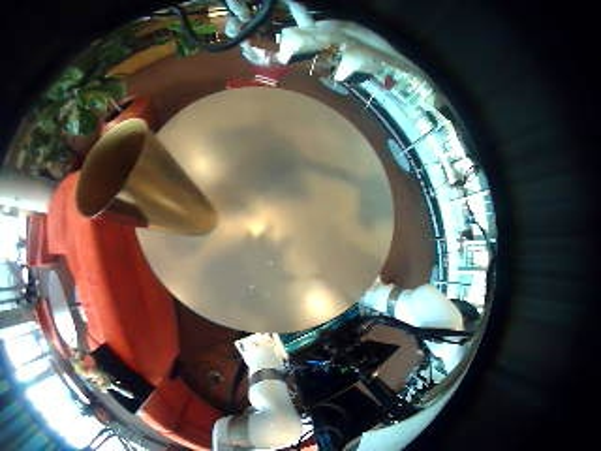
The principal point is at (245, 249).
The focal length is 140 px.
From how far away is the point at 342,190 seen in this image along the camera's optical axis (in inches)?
13.62

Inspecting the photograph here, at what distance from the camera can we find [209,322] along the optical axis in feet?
3.643

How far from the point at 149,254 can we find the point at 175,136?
1.275 ft

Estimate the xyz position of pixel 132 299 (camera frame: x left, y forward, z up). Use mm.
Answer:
(627, 625, -277)

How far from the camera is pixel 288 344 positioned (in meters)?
0.416

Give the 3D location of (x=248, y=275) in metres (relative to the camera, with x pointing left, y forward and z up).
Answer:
(-0.010, 0.345, -0.063)

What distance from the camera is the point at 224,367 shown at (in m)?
1.110

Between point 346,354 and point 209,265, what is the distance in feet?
1.612

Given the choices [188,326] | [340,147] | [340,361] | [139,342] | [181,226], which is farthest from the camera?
[188,326]

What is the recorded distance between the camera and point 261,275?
0.345m

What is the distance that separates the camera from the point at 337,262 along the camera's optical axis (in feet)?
1.130

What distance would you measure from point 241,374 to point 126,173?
0.620 m

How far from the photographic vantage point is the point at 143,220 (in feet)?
0.448

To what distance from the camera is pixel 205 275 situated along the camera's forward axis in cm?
34.4

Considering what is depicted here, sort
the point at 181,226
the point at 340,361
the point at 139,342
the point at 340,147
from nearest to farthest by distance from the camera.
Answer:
1. the point at 181,226
2. the point at 340,361
3. the point at 340,147
4. the point at 139,342

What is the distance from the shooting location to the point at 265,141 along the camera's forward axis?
348mm

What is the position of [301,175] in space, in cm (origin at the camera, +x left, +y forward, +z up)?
(-15.8, 34.7, 20.8)

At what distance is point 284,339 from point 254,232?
1.228ft

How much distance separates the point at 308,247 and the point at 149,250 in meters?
0.432

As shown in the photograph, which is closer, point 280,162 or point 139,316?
point 280,162

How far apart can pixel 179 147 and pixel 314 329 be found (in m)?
0.745

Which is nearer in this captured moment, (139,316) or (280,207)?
(280,207)
